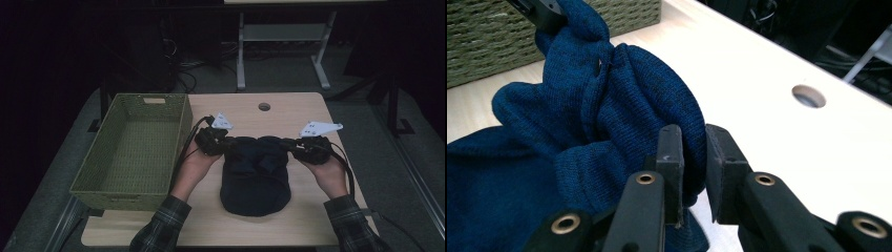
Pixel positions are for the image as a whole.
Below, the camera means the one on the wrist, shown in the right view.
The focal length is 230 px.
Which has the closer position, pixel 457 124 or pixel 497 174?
pixel 497 174

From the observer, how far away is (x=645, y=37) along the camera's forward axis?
15.34 inches

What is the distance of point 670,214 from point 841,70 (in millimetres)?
1945

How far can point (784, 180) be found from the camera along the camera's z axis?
0.245 meters

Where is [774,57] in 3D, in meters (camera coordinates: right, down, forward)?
(0.182, -0.118, 0.391)

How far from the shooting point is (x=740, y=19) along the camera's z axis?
129.5cm

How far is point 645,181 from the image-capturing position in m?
0.068

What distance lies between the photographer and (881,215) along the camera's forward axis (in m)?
0.229

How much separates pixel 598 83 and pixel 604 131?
2.6 cm

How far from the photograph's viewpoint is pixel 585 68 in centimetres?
12.8

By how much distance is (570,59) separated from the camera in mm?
134

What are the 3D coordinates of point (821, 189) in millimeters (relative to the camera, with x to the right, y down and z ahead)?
(162, 68, 242)

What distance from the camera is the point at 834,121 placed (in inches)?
12.10

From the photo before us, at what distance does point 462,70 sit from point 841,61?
2.001m

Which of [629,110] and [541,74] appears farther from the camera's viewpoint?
[541,74]

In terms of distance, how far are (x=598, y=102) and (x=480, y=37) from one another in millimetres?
257

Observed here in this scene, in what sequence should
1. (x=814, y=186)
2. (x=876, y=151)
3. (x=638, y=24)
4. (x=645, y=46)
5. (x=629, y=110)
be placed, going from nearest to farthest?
1. (x=629, y=110)
2. (x=814, y=186)
3. (x=876, y=151)
4. (x=645, y=46)
5. (x=638, y=24)
